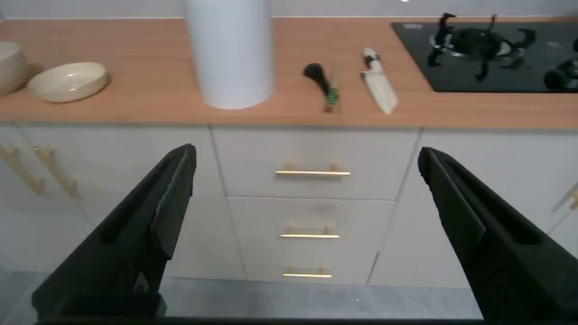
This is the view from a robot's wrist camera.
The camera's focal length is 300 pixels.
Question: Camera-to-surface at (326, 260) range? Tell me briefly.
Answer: Depth: 80.9 cm.

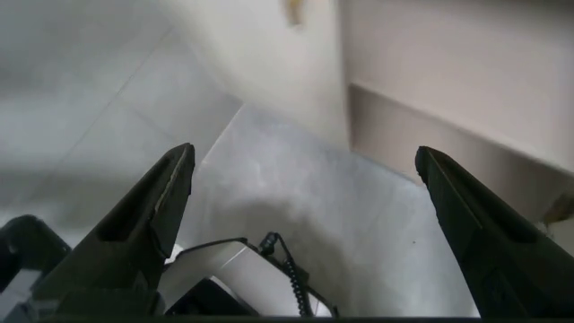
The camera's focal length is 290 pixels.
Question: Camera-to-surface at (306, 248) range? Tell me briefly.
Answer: Depth: 80.9 cm.

